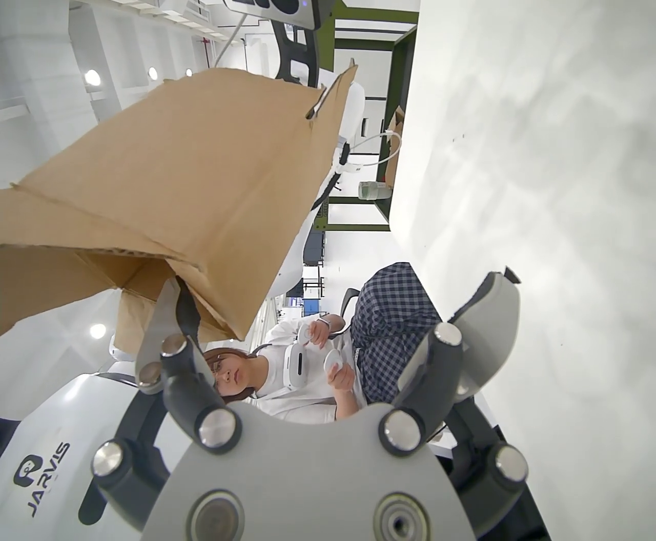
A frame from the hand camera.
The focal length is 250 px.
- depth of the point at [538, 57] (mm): 185
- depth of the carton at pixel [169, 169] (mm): 81
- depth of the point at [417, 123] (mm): 429
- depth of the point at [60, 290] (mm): 109
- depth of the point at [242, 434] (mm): 56
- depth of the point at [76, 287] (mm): 115
